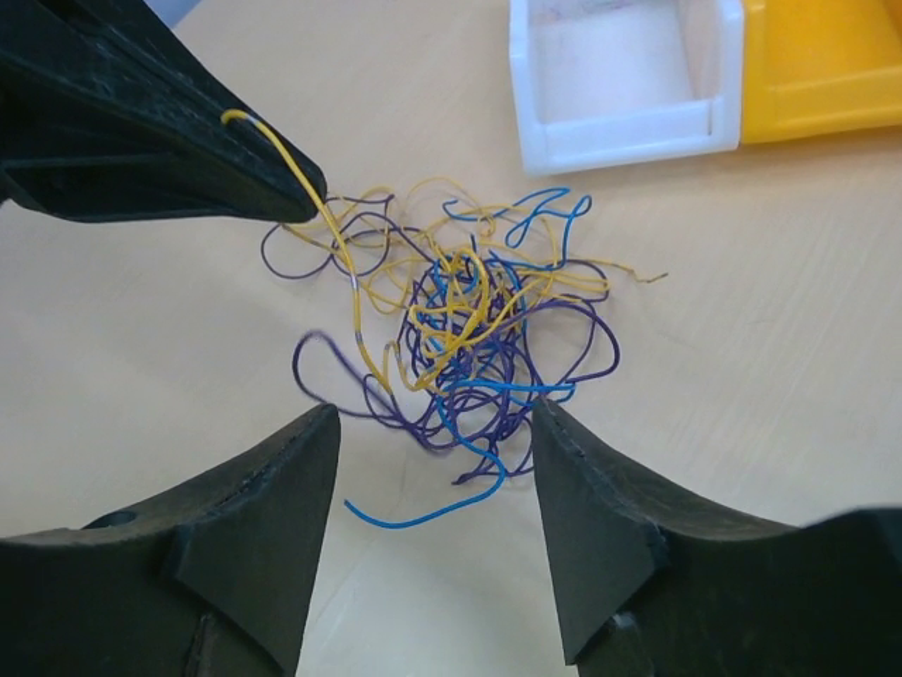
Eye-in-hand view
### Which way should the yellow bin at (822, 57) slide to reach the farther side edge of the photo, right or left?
left

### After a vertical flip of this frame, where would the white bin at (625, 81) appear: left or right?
right

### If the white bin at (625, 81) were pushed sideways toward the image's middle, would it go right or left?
left

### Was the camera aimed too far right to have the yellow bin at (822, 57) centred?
no

